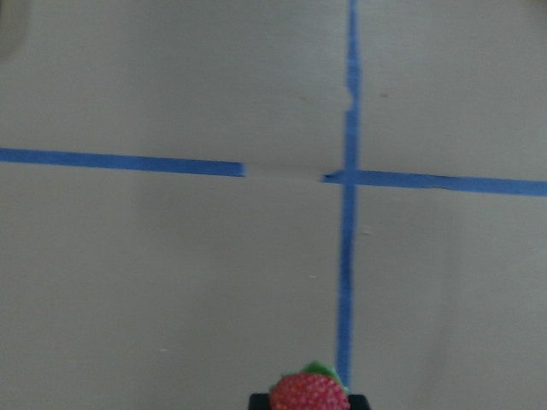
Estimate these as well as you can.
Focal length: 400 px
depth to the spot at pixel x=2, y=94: 282 mm
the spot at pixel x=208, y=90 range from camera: 276 mm
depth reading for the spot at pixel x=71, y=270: 272 mm
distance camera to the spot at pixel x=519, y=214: 260 mm
